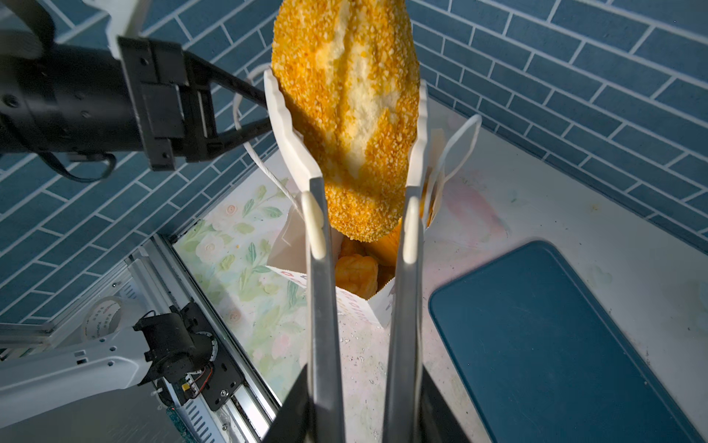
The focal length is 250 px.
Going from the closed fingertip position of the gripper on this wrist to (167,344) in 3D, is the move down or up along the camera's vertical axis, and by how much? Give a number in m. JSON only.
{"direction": "down", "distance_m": 0.104}

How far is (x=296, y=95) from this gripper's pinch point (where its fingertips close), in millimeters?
124

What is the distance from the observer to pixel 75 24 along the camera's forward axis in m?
0.35

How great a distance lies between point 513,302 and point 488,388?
146 mm

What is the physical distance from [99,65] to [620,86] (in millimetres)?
626

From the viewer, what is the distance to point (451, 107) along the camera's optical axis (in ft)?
2.12

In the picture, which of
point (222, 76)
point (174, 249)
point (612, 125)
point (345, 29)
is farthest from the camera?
point (174, 249)

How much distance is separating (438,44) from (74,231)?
0.84 meters

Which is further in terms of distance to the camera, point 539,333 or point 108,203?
point 108,203

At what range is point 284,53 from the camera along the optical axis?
4.88 inches

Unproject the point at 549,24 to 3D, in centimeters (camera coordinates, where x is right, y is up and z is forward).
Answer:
(30.6, 31.6, 40.4)

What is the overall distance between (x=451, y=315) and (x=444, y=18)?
1.826ft

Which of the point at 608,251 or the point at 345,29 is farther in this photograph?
the point at 608,251

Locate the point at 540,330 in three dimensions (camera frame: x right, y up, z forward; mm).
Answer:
(315, -159, 435)

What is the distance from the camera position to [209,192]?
657mm

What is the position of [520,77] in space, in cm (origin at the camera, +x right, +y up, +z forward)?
(31.3, 28.2, 48.6)

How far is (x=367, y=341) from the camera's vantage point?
1.544ft

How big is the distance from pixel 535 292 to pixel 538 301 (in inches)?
0.59

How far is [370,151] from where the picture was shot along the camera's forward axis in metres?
0.14

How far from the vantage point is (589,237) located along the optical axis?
48.1cm

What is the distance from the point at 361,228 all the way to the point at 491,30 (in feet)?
1.73

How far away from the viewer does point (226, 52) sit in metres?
0.50

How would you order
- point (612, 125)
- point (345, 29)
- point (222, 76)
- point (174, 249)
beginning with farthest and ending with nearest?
1. point (174, 249)
2. point (612, 125)
3. point (222, 76)
4. point (345, 29)

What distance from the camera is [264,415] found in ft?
1.47

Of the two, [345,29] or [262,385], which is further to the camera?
[262,385]

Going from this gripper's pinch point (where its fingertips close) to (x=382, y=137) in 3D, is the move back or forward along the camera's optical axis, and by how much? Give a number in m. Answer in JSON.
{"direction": "forward", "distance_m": 0.036}

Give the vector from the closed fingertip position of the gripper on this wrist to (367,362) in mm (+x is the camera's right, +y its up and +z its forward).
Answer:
(15, -173, 363)
